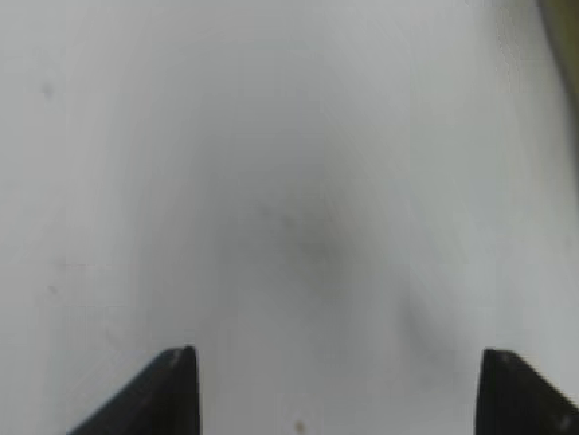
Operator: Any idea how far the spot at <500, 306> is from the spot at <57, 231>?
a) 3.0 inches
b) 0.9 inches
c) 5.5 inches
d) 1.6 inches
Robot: c) 5.5 inches
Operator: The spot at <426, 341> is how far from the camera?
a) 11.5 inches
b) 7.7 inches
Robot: b) 7.7 inches
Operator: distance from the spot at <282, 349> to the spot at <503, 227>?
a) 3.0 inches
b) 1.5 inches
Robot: a) 3.0 inches
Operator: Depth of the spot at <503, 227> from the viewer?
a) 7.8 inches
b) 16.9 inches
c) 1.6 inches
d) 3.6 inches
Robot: a) 7.8 inches
